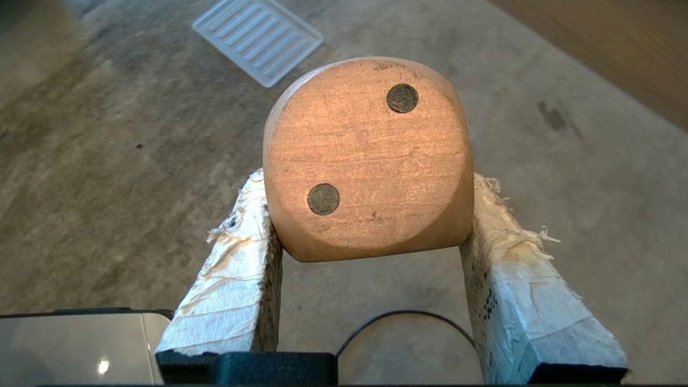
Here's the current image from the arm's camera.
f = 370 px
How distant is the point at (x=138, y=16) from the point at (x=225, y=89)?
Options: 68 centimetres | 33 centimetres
33 centimetres
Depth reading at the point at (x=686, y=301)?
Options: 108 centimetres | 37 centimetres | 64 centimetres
64 centimetres
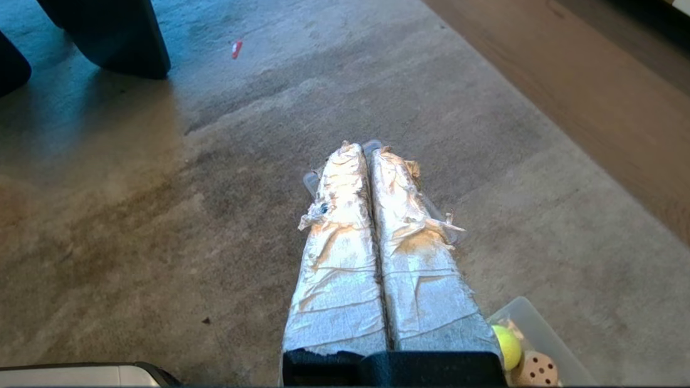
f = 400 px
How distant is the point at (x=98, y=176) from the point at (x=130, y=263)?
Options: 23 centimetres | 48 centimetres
23 centimetres
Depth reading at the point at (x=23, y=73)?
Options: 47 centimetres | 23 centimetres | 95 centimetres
95 centimetres
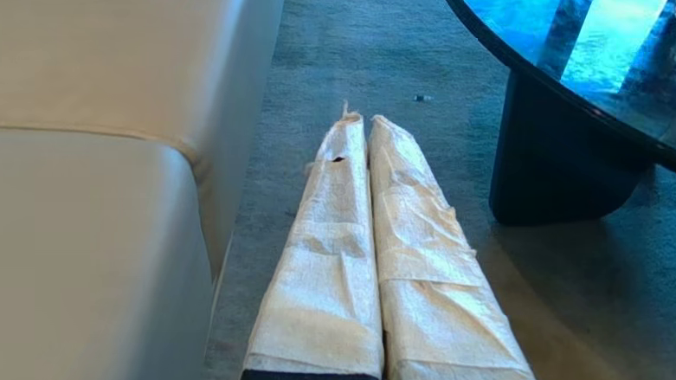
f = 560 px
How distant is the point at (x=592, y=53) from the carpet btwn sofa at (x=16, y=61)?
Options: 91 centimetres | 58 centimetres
58 centimetres
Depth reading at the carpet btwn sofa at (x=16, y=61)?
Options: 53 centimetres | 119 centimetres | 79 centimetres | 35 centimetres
53 centimetres
